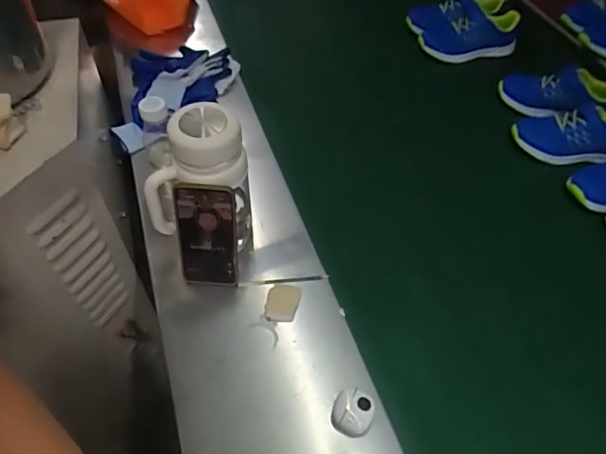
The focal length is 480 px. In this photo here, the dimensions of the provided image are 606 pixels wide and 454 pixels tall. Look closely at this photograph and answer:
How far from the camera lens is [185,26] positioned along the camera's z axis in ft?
3.676

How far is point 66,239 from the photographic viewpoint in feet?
2.163

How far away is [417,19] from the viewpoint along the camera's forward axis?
1090mm

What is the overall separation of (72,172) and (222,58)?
462 millimetres

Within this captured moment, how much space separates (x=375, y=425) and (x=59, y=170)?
0.491 metres

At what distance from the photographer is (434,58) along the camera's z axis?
1.044 m

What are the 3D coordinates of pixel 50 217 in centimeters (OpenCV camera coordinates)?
(-32.1, -1.2, 60.5)

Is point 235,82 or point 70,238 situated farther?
point 235,82

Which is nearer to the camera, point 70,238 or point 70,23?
point 70,238

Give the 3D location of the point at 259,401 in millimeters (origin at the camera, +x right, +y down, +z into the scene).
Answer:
(-53, 214, 583)

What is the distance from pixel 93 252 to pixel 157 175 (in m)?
0.224

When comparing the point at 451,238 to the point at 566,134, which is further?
the point at 566,134

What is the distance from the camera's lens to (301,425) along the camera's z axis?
56.5cm

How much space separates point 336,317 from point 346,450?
0.167 m

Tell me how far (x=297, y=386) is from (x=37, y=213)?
1.260 ft

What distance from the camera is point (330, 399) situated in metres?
0.584

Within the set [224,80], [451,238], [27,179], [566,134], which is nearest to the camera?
[27,179]

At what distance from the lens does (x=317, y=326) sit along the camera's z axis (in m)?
0.641

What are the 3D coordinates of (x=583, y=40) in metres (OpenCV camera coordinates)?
(0.607, -0.404, 1.028)

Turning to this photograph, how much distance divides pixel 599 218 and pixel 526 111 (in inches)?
10.28

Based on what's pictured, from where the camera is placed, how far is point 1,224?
21.95 inches

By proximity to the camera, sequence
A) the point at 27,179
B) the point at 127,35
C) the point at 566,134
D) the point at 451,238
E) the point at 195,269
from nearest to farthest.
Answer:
the point at 27,179, the point at 195,269, the point at 451,238, the point at 566,134, the point at 127,35

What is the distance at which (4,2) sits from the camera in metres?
0.666
